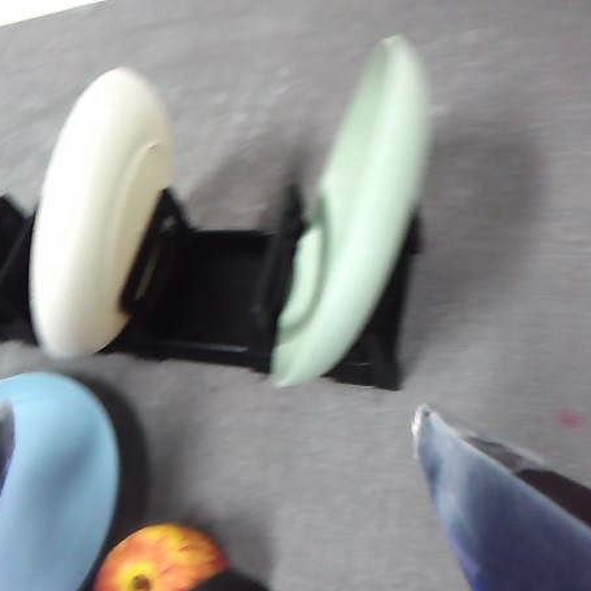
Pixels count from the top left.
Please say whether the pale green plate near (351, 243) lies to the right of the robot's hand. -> Yes
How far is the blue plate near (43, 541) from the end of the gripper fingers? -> Straight-line range from the fingertips to the blue plate near (43, 541): 13.1 inches.
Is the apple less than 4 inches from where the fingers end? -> No
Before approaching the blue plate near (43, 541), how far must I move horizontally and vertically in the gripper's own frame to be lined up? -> The alignment correction needed for the blue plate near (43, 541) in the gripper frame is 4.8 inches to the left and 9.0 inches down.
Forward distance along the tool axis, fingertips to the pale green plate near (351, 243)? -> The approach-axis offset between the TCP and the pale green plate near (351, 243) is 4.8 inches.
